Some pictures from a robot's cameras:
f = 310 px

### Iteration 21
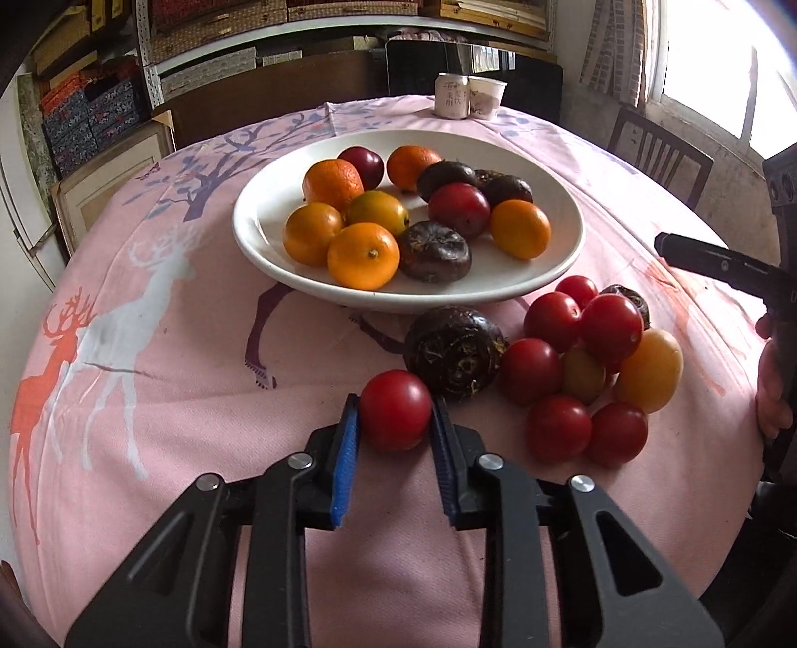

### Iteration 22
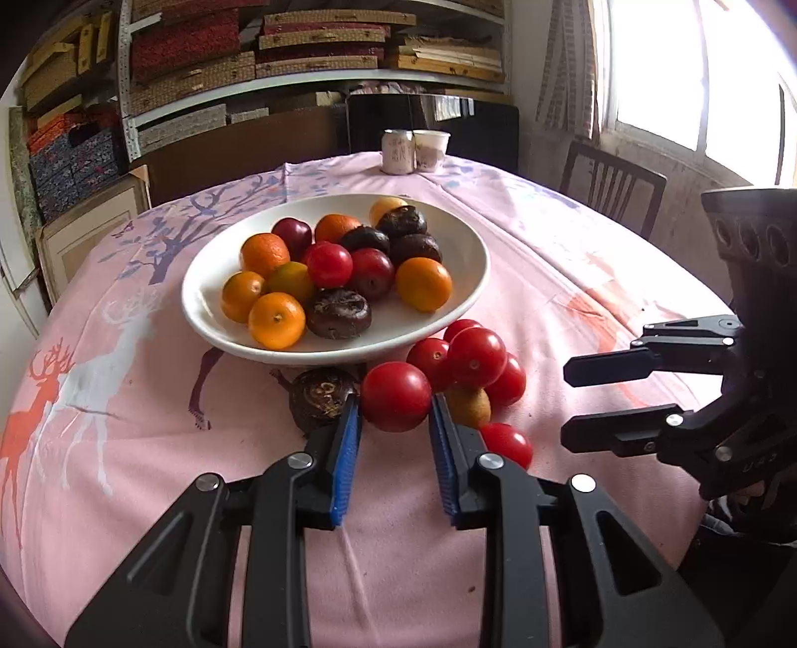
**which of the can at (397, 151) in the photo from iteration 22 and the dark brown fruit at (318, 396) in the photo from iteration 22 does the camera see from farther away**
The can.

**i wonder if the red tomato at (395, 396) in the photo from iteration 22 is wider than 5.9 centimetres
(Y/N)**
N.

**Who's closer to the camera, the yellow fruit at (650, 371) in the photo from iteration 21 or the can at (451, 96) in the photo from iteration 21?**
The yellow fruit.

